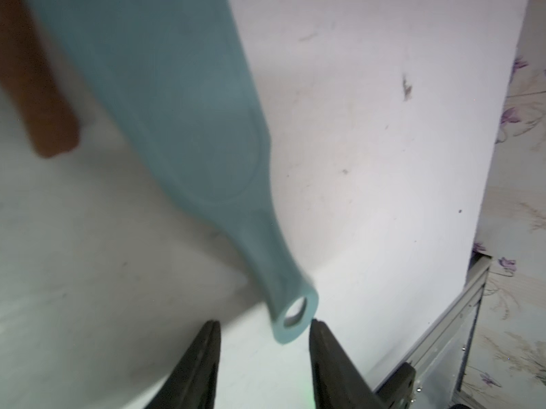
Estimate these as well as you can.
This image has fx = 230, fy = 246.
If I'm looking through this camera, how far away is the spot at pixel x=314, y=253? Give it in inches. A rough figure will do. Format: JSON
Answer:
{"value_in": 5}
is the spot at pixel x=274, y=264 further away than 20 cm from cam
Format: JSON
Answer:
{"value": false}
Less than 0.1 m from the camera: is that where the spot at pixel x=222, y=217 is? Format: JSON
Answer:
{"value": true}
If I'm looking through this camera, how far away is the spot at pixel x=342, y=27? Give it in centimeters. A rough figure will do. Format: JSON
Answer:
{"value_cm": 10}
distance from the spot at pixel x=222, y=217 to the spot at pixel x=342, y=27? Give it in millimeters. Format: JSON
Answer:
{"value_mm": 88}
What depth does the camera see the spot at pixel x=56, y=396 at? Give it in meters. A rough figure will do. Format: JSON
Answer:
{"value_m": 0.07}
